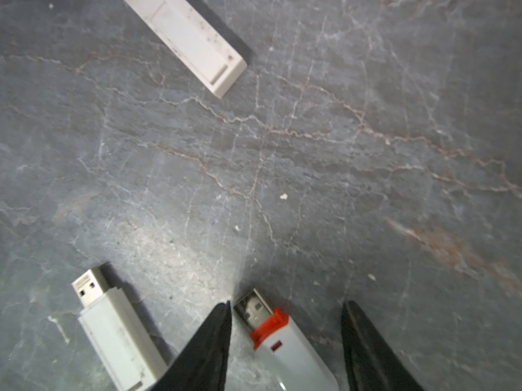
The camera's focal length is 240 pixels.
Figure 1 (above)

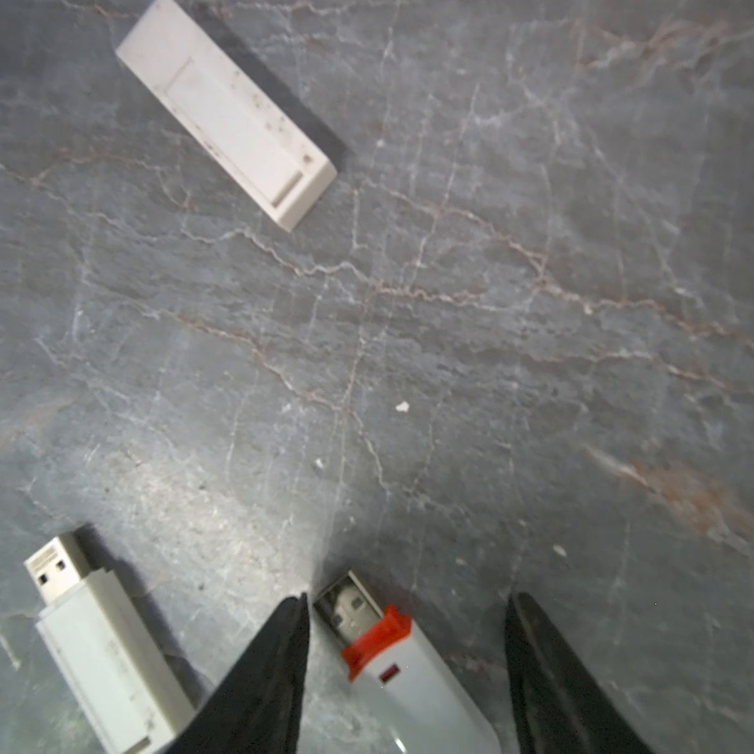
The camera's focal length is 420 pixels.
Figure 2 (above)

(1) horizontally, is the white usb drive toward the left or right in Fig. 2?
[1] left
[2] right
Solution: [1]
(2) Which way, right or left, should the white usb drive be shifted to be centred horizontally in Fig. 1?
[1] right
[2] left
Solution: [1]
